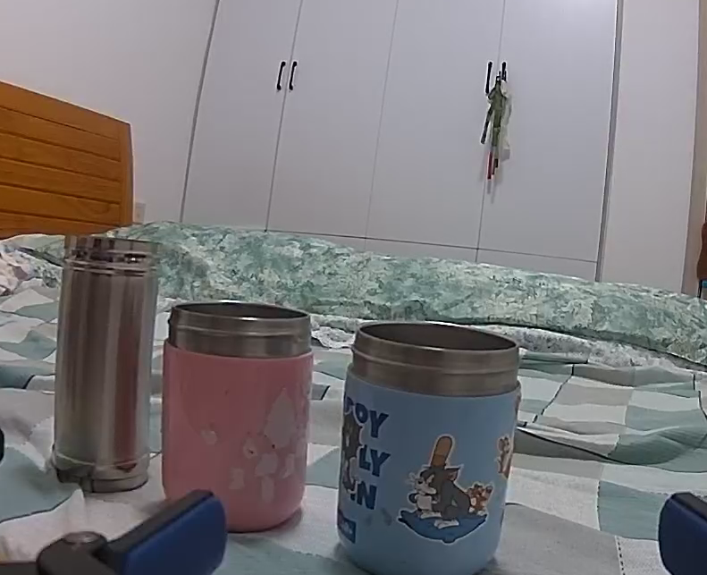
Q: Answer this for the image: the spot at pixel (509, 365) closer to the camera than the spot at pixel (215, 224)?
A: Yes.
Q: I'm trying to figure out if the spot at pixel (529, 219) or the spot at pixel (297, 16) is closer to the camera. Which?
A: spot at pixel (529, 219)
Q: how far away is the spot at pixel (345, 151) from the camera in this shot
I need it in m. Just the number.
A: 2.54
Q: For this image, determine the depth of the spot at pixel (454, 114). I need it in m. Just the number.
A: 2.39
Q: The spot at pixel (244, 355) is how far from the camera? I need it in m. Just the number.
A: 0.32
